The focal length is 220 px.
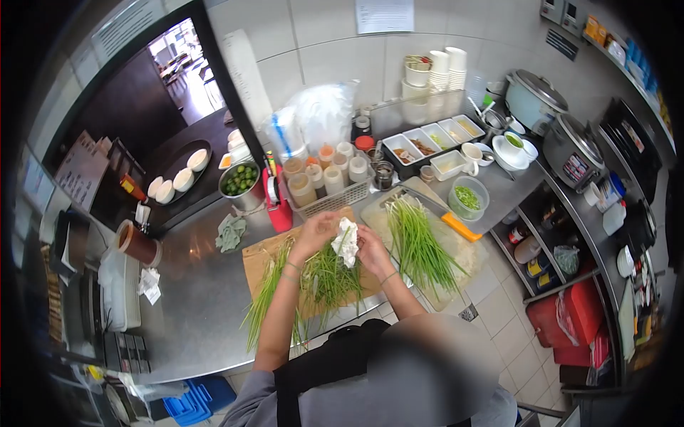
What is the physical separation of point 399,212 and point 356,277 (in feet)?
0.746

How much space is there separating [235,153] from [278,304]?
589 millimetres

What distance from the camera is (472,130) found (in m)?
0.762

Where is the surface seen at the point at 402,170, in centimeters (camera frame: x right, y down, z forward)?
(18.1, -16.1, 72.6)

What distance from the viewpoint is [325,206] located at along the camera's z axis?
63.6 cm

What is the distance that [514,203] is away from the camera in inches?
27.16

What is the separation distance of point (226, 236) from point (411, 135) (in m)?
0.782

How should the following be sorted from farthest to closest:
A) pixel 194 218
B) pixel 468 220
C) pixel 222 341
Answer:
pixel 194 218 → pixel 468 220 → pixel 222 341

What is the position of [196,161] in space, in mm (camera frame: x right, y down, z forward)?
(-653, -240, 752)

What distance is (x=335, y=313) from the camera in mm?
552

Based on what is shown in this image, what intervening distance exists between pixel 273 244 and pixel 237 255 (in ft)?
0.453

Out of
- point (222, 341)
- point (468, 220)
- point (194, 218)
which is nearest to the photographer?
point (222, 341)

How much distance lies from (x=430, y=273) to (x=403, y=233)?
0.140 meters

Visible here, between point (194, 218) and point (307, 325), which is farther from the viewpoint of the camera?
point (194, 218)

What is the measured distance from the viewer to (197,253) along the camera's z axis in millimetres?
659

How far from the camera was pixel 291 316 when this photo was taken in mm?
388

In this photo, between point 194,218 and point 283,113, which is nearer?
point 283,113

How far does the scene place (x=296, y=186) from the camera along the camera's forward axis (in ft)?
1.798

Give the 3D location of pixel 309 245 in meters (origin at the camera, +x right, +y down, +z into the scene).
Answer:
(-0.079, 0.055, 0.430)

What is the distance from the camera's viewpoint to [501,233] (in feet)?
4.458

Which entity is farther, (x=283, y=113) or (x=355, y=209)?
(x=355, y=209)

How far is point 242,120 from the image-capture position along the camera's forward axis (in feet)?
1.904

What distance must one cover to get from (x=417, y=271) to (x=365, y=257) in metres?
0.174
